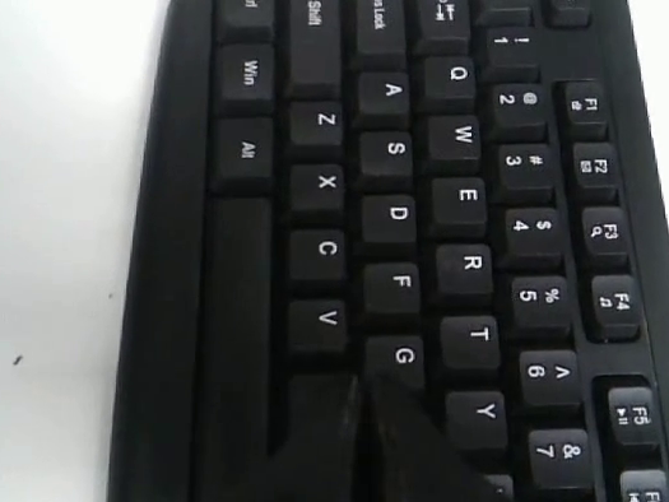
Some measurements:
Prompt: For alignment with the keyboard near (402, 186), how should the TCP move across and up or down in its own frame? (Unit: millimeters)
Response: right 11mm / up 37mm

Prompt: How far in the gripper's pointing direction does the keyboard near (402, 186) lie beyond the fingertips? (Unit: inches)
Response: 2.6in

